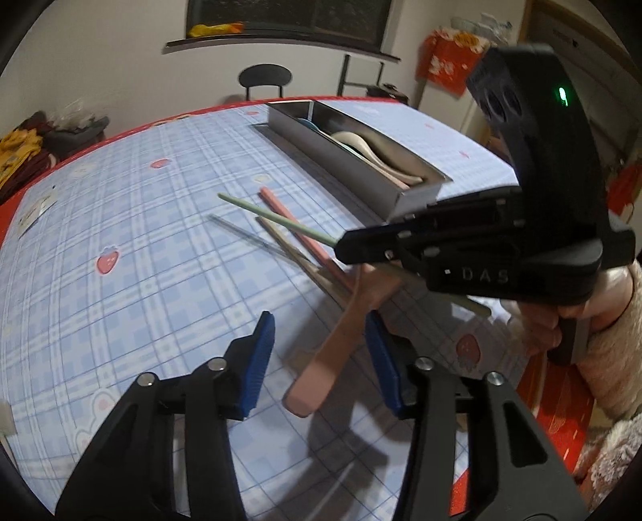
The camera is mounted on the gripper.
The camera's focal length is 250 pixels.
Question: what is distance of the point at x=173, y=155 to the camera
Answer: ~26.3 cm

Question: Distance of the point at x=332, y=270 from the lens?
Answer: ~17.4 cm

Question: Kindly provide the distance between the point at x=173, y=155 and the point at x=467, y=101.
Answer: ~191.6 cm

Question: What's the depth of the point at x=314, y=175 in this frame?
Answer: ~26.2 cm

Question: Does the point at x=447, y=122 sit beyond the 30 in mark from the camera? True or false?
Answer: true

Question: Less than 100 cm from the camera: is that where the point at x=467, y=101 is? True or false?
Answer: false

